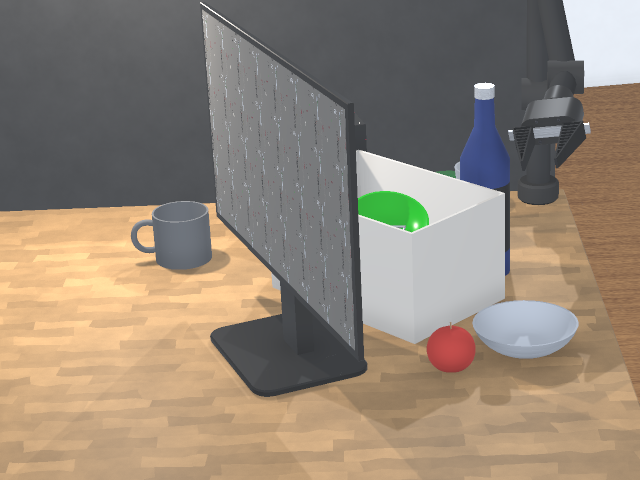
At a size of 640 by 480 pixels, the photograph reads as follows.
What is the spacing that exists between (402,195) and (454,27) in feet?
1.95

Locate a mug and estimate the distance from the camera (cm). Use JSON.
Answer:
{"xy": [178, 235], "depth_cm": 256.5}

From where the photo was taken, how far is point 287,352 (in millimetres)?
2279

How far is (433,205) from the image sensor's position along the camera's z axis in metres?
2.48

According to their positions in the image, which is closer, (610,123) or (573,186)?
(573,186)

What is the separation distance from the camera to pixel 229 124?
7.646 feet

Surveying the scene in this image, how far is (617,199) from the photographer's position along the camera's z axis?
15.860 feet

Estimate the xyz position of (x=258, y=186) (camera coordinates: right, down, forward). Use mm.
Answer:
(-86, -75, 2259)

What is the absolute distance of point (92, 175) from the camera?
304.9 cm

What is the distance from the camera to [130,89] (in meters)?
2.98

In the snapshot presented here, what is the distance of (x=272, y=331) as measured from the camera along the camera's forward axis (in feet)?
7.69

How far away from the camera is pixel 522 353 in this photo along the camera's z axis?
2.21m

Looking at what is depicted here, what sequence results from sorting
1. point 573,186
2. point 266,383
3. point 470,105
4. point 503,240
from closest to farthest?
point 266,383
point 503,240
point 470,105
point 573,186

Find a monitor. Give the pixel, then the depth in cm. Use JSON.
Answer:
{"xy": [286, 209], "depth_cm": 216.4}

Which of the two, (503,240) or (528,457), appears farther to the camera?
(503,240)

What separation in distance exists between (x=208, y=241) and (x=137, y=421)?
527 millimetres

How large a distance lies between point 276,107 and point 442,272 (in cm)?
37.1

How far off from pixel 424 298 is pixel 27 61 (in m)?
1.04

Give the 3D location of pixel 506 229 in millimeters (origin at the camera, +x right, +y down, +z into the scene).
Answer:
(286, -16, 2480)
